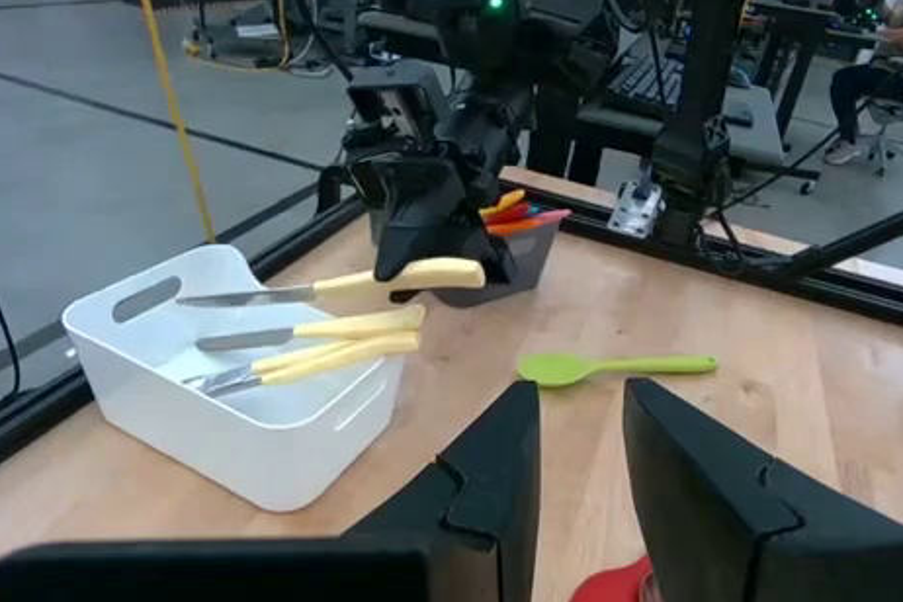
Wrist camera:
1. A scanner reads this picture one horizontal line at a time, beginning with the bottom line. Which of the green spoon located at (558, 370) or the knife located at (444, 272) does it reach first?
The green spoon
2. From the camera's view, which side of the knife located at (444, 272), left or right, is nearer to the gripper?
Right
